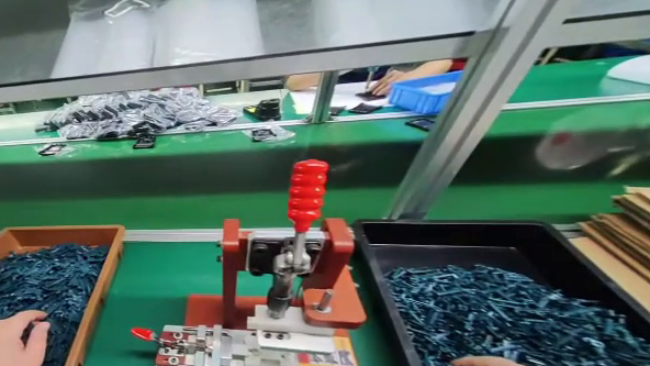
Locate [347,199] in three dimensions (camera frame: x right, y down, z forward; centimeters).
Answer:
(10.2, 10.6, 190.4)

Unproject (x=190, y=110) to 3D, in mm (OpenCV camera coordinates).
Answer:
(-423, -345, 1193)

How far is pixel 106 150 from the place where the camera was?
102.8 cm

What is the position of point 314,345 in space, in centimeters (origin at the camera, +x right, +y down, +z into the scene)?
(0.1, 21.1, 34.9)

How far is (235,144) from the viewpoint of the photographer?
42.38 inches

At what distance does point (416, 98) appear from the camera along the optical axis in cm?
128.9

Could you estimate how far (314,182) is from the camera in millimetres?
250

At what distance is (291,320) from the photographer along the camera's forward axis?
13.83 inches

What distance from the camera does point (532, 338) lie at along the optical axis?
0.490 metres

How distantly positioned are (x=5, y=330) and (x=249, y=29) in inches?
22.01

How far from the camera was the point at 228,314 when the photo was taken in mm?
396

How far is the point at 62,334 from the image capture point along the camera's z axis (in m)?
0.327

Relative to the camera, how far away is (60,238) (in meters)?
0.512
